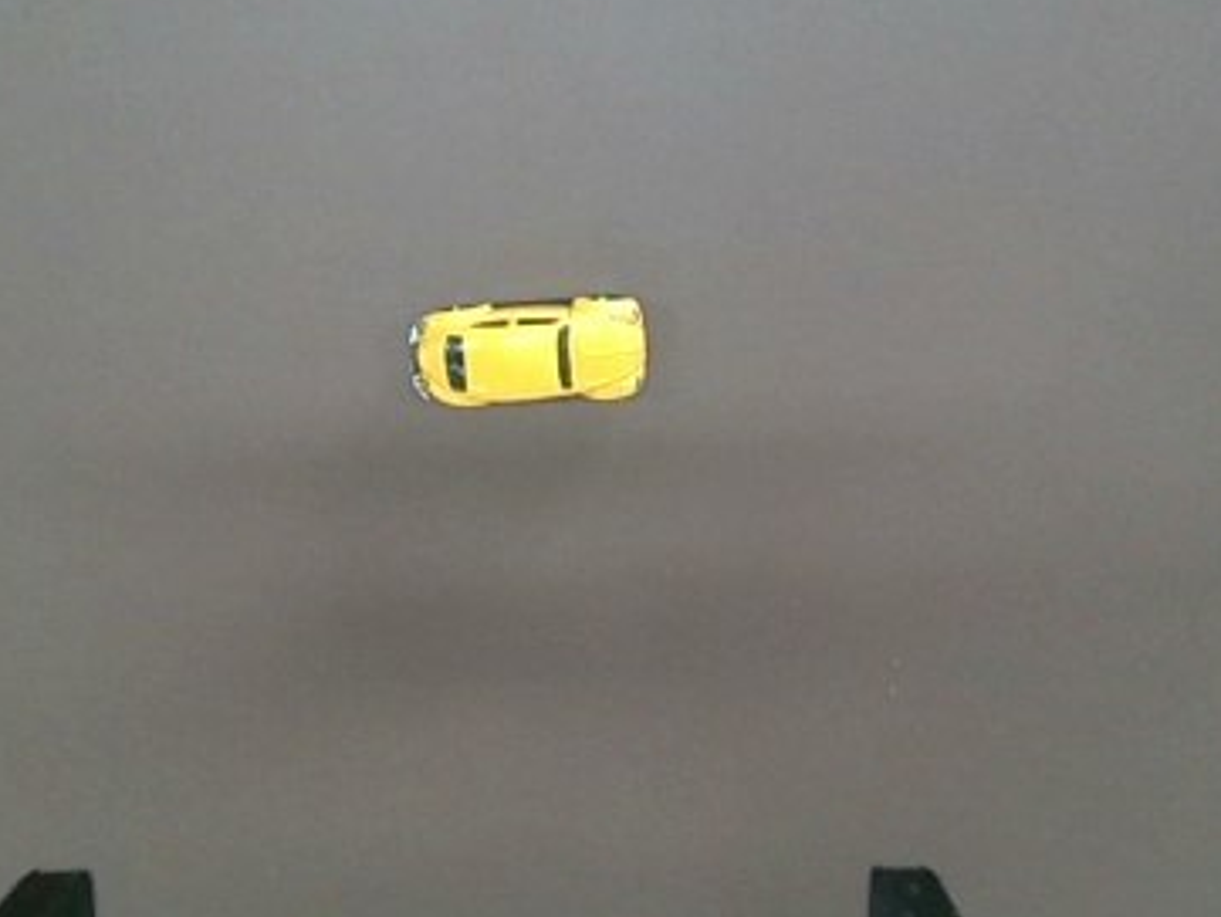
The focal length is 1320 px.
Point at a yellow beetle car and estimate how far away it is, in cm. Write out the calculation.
Pixel: (485, 353)
Opposite edges: (414, 353), (644, 347)
Span in the image = √((644 - 414)² + (353 - 347)²) = 230 px
Physical span ≈ 10.6 cm
Distance = focal length × physical span / span in the image = 1320 × 10.6 / 230 = 60.8 cm
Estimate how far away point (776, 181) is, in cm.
61.1
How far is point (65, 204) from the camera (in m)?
0.616
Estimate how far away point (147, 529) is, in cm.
65.0
